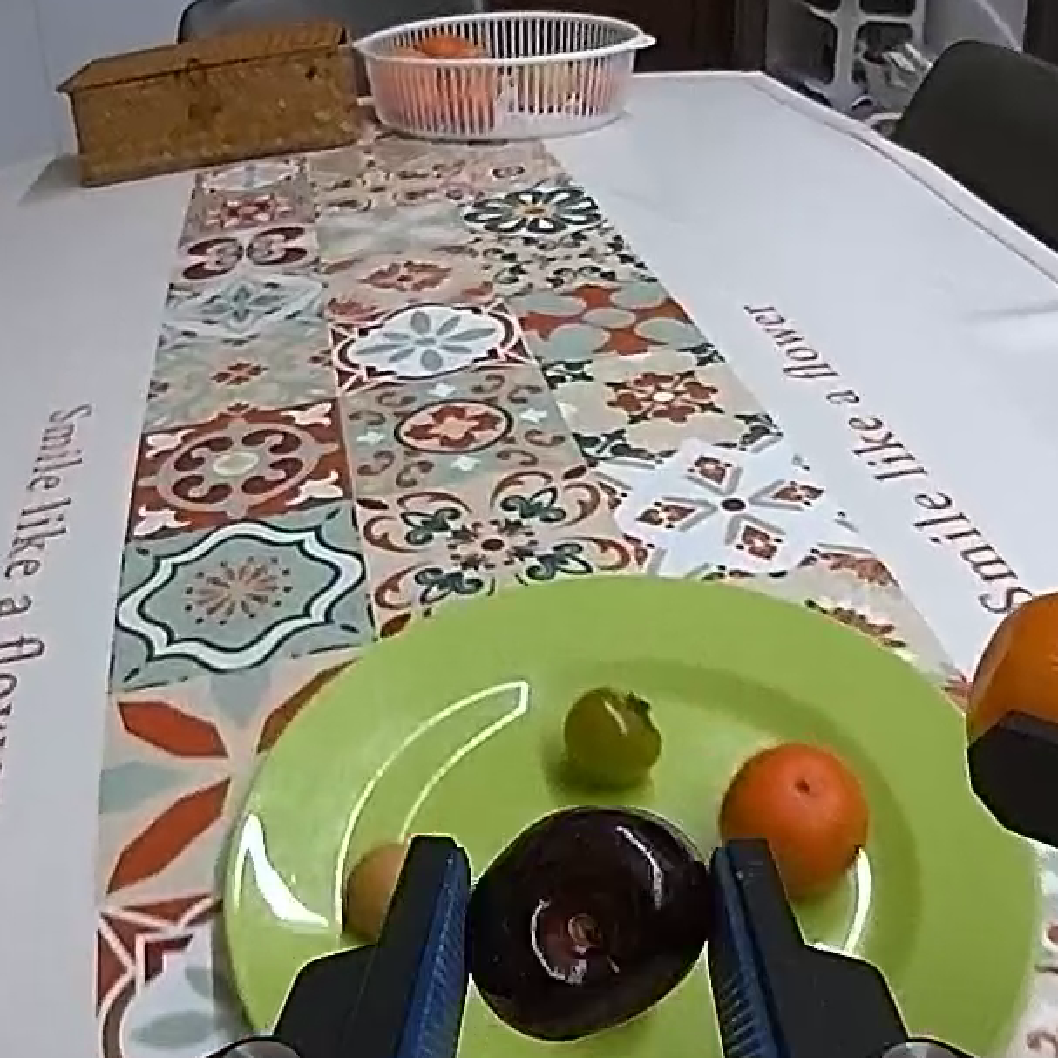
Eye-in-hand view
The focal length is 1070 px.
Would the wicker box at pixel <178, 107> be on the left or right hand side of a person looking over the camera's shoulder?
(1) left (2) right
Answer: (1) left
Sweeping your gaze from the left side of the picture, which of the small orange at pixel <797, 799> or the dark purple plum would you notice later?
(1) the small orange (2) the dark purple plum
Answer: (1) the small orange
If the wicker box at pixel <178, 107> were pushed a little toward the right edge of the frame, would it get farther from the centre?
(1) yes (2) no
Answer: (2) no
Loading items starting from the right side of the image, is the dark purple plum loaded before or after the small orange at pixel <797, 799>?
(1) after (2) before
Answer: (1) after
